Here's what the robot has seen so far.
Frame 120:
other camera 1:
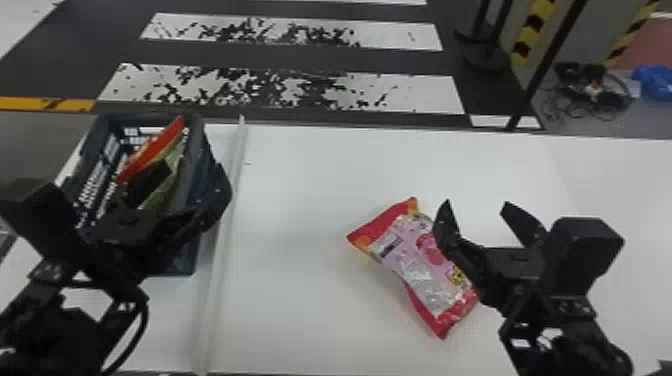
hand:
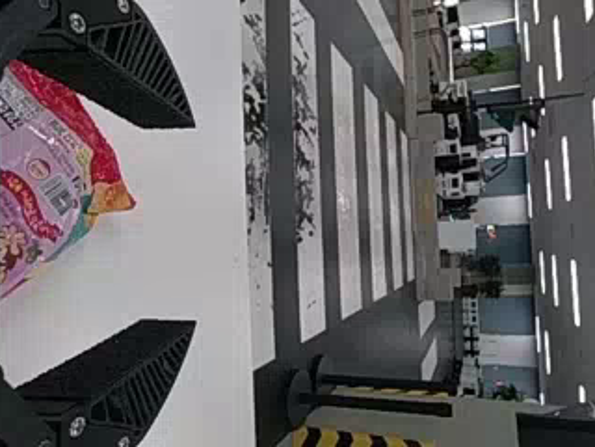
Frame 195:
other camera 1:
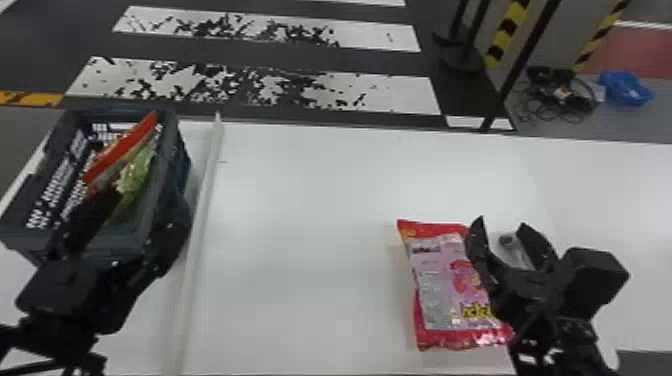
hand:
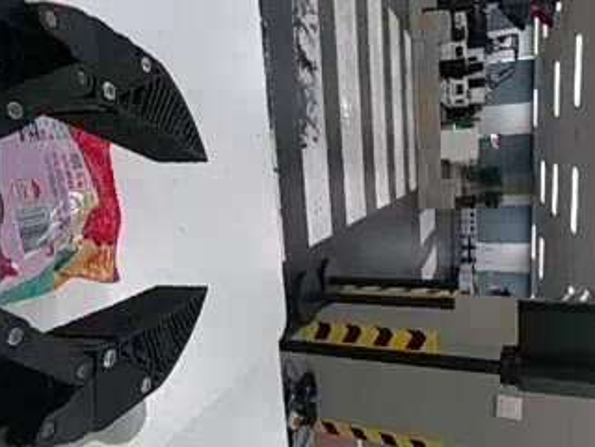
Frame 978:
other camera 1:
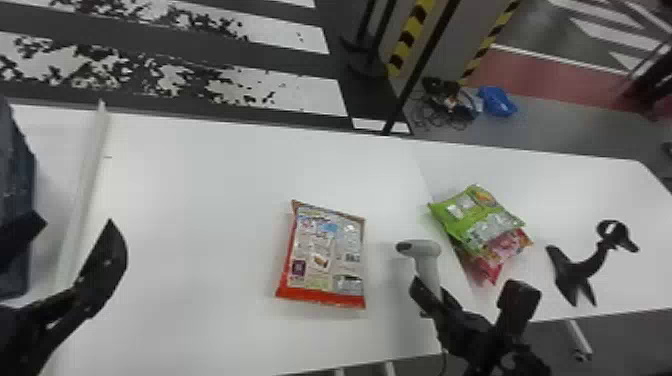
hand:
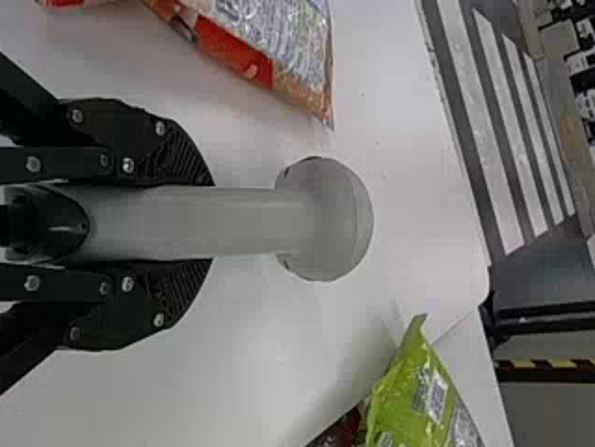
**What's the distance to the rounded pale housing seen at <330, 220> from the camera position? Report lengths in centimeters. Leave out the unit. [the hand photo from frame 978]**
25

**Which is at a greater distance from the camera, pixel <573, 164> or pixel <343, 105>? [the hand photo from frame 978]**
pixel <573, 164>

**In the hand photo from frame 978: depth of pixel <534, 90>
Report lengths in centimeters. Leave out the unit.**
497

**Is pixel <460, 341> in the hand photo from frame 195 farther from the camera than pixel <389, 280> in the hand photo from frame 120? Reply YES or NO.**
NO

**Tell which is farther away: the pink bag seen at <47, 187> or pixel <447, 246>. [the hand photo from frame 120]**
pixel <447, 246>

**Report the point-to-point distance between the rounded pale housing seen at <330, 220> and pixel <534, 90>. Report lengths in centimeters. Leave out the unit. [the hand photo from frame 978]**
590

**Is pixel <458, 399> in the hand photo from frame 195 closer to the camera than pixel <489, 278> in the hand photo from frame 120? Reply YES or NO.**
YES

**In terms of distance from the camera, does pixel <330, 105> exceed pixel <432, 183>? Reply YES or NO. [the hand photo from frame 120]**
NO

